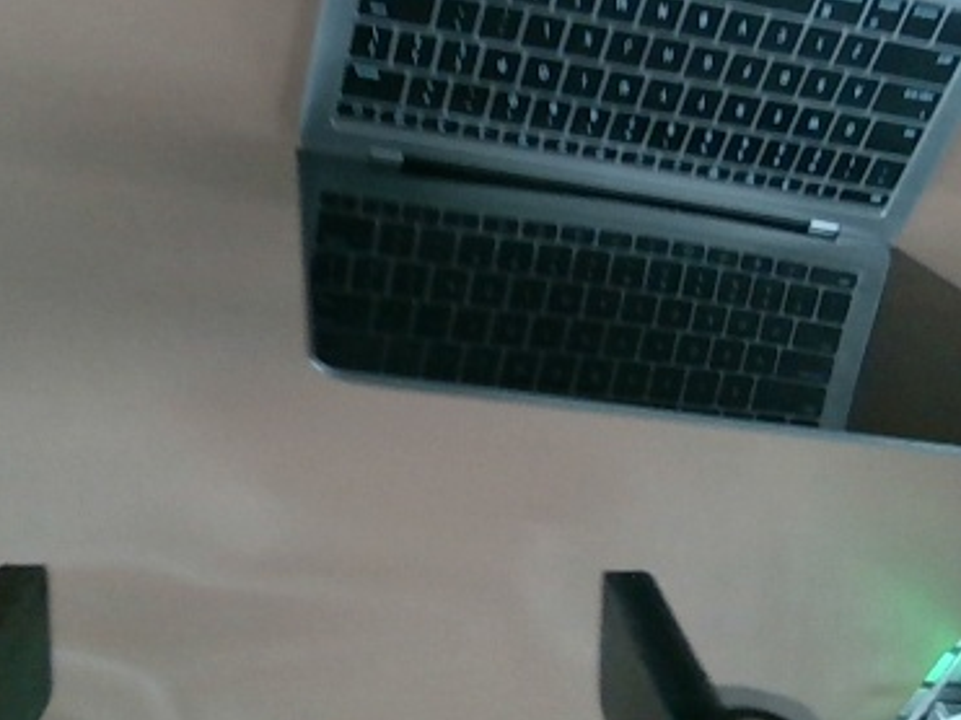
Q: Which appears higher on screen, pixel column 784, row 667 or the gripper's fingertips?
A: The gripper's fingertips
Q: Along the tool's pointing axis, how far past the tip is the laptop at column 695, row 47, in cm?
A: 28.3 centimeters
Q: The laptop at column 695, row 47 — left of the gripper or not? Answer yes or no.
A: No
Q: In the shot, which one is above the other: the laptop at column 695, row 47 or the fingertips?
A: The laptop at column 695, row 47
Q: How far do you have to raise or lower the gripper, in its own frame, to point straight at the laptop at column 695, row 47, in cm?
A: 11.1 centimeters up
